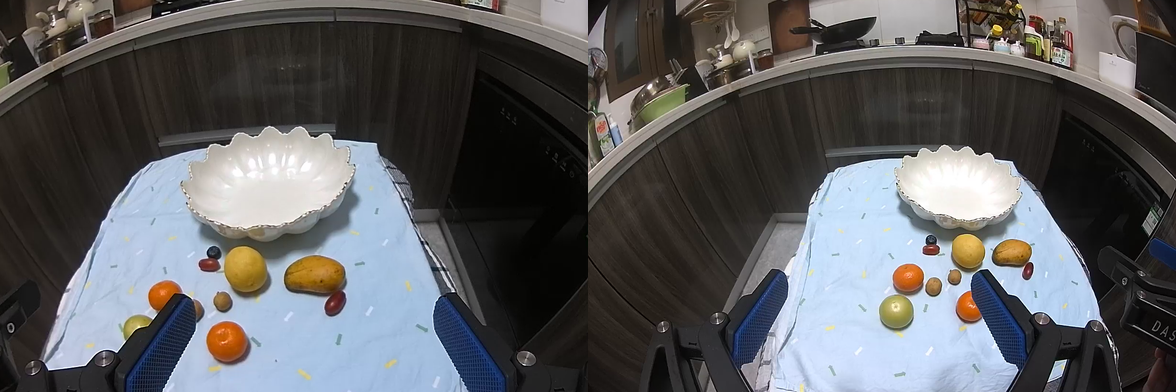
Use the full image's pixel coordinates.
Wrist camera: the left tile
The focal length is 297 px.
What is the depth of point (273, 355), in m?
0.297
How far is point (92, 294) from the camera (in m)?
0.344
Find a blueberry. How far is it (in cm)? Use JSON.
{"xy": [213, 251], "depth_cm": 41.1}
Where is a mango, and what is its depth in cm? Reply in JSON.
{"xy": [314, 273], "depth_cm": 34.8}
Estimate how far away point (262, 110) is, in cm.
81.9
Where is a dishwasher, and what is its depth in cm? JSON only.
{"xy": [550, 186], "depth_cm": 44.5}
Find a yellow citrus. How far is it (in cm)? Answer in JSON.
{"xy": [246, 268], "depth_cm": 34.0}
